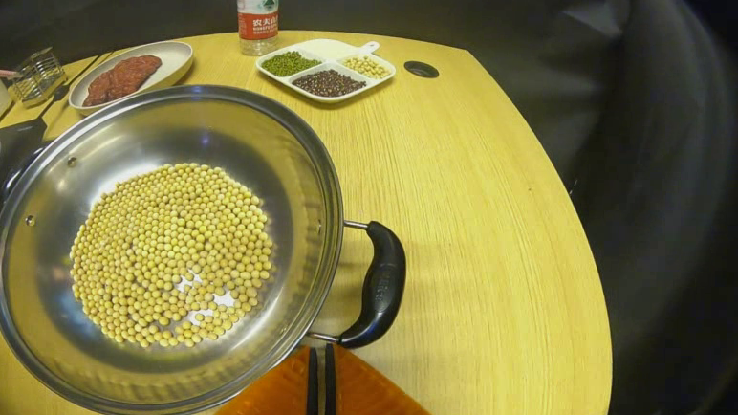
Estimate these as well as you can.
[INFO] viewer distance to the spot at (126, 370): 5 in
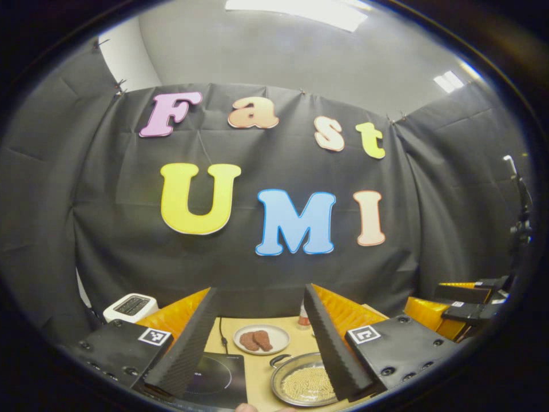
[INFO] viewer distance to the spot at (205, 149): 30 in
